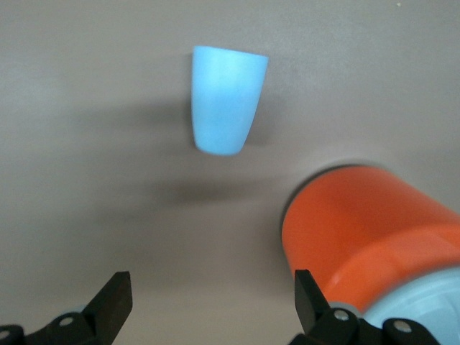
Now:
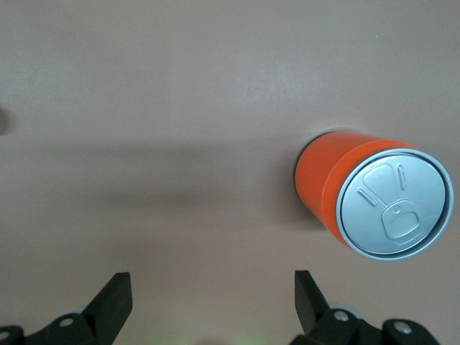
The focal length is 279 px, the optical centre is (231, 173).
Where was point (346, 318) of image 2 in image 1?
on the gripper
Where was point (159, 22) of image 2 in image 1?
[29, 36]
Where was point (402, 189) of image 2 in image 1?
out of view
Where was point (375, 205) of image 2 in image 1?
out of view
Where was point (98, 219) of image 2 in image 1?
[18, 316]
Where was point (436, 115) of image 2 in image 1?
out of view
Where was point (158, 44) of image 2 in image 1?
[38, 72]
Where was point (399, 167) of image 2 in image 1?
out of view
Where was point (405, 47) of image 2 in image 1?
[448, 21]
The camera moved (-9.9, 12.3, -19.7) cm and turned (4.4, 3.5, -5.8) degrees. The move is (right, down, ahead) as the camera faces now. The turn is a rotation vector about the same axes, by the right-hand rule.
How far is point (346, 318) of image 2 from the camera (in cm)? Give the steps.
Match in image 1: it moves with the camera, so can't triangulate
Depth ≈ 10.3 cm
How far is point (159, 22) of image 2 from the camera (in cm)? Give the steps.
Match in image 1: (29, 36)
Lens distortion: small
Corrected for the turn = (29, 36) rotated by (-4.4, -3.5, 5.8) degrees = (24, 36)
Parallax in x = 24 - 159 = -135 px
Pixels from centre = 24 - 231 = -207 px
Depth = (focal length × move right - pixels from centre × move ahead) / parallax = (279 × (-9.9) - (-207) × (-19.7)) / (-135) = (-2762.1 - 4077.9) / (-135) = -6840 / (-135) = 50.7 cm
